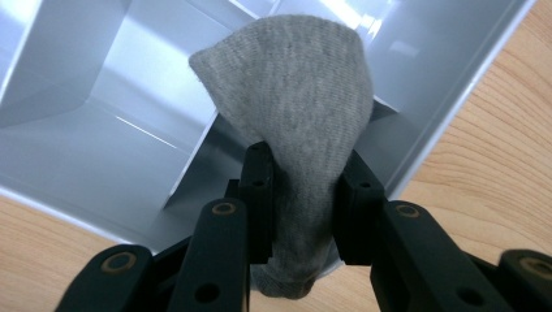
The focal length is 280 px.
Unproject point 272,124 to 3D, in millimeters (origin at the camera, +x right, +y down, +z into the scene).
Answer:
(-1, -10, 84)

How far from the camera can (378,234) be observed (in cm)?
7.3

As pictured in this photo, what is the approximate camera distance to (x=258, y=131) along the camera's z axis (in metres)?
0.093

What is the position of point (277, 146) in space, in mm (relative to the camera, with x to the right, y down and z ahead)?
(1, -3, 86)

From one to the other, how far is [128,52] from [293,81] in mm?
105

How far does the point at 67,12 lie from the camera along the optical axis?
0.099 m

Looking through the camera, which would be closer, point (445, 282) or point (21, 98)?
point (445, 282)

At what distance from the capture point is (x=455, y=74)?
0.295 ft

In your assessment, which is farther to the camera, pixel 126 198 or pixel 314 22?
pixel 126 198

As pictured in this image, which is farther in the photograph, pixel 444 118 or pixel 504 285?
pixel 444 118

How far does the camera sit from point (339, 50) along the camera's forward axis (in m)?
0.076

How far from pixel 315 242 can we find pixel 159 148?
0.321 feet

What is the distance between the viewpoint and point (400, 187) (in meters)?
0.087

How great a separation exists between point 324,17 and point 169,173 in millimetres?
111

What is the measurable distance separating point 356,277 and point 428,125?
0.139 metres

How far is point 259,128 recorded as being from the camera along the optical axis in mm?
90

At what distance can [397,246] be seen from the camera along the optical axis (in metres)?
0.062

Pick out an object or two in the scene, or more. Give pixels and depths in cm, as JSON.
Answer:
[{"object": "grey sock", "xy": [293, 98], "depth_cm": 7.9}]
